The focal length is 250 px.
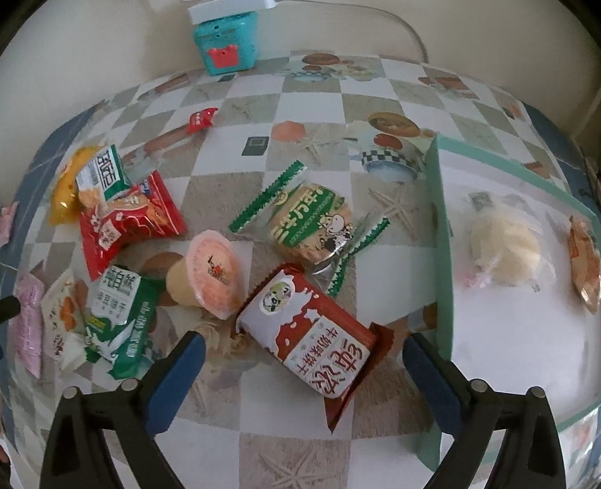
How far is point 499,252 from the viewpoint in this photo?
0.111m

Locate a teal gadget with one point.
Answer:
(226, 41)

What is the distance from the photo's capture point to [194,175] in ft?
0.620

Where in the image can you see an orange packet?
(586, 268)

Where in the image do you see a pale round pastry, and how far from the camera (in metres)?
(505, 248), 0.110 metres

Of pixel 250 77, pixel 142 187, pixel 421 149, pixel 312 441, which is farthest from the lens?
pixel 250 77

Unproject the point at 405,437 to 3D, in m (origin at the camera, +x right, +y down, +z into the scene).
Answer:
(0.063, 0.114, 0.102)

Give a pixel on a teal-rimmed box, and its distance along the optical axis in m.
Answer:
[443,260], 0.130 m

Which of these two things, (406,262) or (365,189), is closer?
(406,262)

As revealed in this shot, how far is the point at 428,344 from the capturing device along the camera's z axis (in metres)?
0.084

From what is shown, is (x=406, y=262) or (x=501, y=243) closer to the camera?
(x=501, y=243)

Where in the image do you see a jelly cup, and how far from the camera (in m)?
(210,276), 0.121 m

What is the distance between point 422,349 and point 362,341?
3.1 cm

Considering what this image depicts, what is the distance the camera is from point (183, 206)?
176 millimetres

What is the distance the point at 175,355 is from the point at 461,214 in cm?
17.3

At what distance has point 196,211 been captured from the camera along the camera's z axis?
0.173 meters

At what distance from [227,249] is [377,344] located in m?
0.098

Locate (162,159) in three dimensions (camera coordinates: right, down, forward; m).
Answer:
(-0.135, -0.086, 0.203)

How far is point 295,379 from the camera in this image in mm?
123

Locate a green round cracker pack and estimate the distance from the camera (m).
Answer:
(314, 225), 0.139 m

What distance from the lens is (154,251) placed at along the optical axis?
161 mm

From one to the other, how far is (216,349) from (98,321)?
86 millimetres

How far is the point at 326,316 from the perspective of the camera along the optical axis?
112 millimetres
